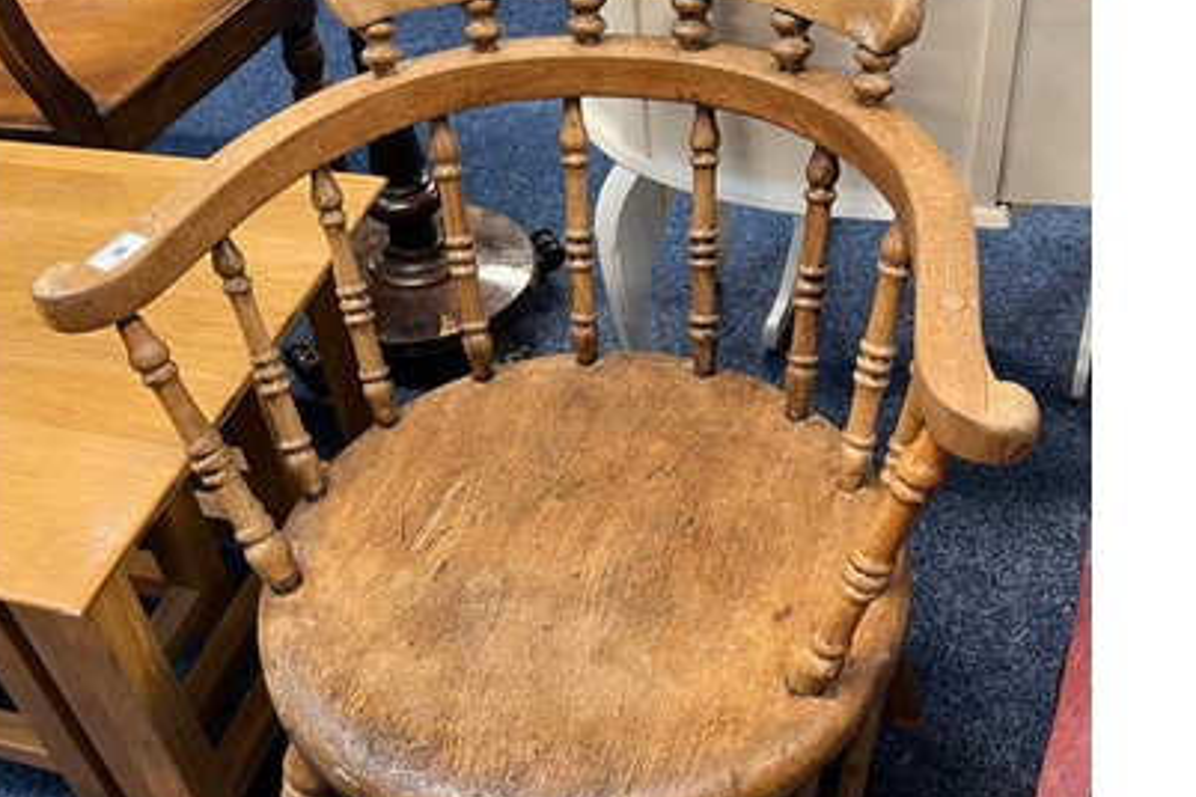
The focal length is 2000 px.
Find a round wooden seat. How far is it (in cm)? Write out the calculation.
Location: (572, 611)
Endpoints: (269, 670), (899, 569)
Span in pixels = sqrt((899 - 269)^2 + (670 - 569)^2) = 638 px
True span: about 40.6 cm
Distance = focal length * true span / span in pixels = 2000 * 40.6 / 638 = 127.3 cm
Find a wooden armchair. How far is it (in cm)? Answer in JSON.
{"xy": [599, 480], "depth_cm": 135.9}
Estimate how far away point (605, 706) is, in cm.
121.4
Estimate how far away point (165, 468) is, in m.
1.446
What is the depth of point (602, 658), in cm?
124.1
